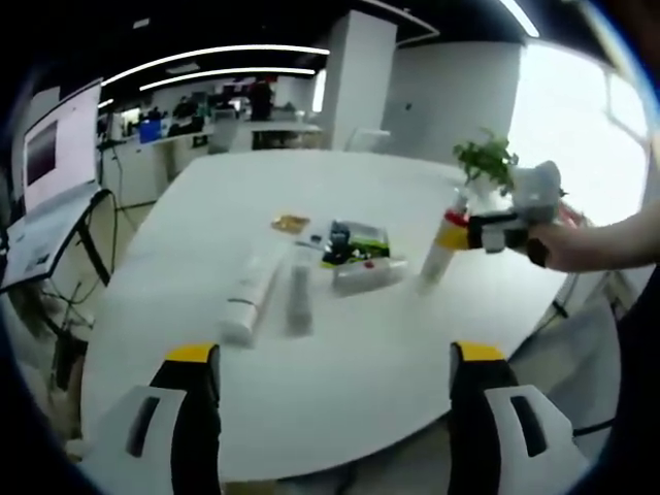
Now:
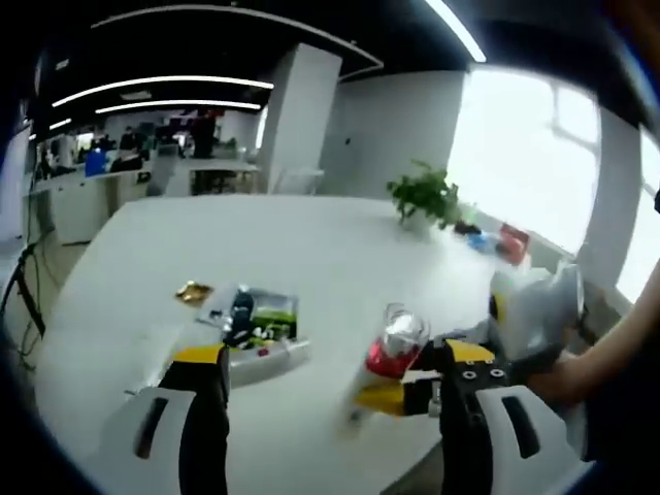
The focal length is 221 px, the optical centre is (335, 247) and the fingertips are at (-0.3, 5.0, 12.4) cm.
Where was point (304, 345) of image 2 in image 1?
[401, 265]
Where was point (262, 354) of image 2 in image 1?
[368, 266]
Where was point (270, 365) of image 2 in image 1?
[375, 278]
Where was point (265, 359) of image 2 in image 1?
[370, 271]
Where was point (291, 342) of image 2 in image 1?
[391, 261]
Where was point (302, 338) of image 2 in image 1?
[398, 259]
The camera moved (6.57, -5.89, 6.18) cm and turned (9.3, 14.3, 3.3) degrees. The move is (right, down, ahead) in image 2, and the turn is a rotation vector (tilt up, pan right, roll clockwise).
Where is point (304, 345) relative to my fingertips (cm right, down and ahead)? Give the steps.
Match in image 1: (401, 265)
Lens distortion: too large to triangulate
Depth ≈ 28.9 cm
Right of the camera ≈ -4.4 cm
Down from the camera ≈ 14.0 cm
From the fingertips = (right, down, depth) − fingertips = (-4.4, 14.0, 28.9) − (-0.3, 5.0, 12.4) = (-4.1, 9.0, 16.5) cm
Between the fingers? no
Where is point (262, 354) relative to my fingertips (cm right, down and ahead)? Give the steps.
Match in image 1: (368, 266)
Lens distortion: too large to triangulate
Depth ≈ 24.8 cm
Right of the camera ≈ -9.4 cm
Down from the camera ≈ 13.7 cm
From the fingertips = (right, down, depth) − fingertips = (-9.4, 13.7, 24.8) − (-0.3, 5.0, 12.4) = (-9.1, 8.7, 12.4) cm
Between the fingers? no
